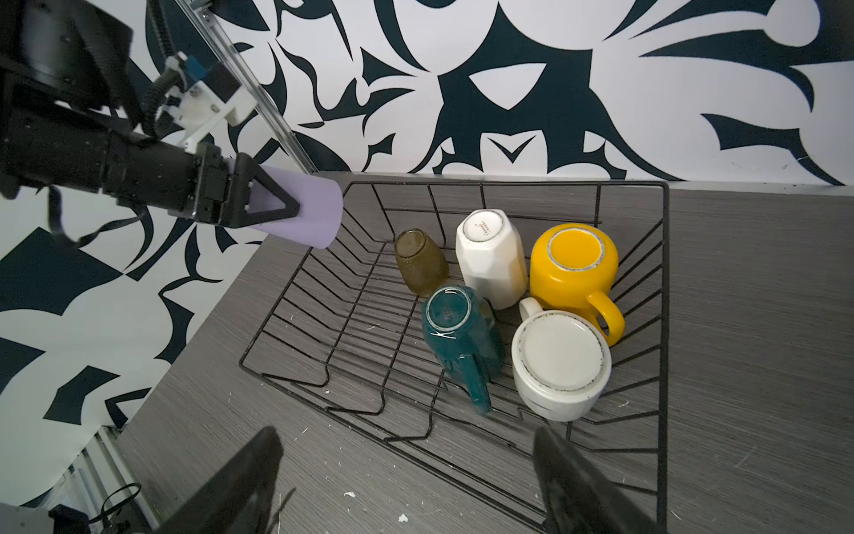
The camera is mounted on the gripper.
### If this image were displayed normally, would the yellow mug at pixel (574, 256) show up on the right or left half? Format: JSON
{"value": "right"}

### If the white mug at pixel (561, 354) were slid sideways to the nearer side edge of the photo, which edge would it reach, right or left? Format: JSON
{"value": "right"}

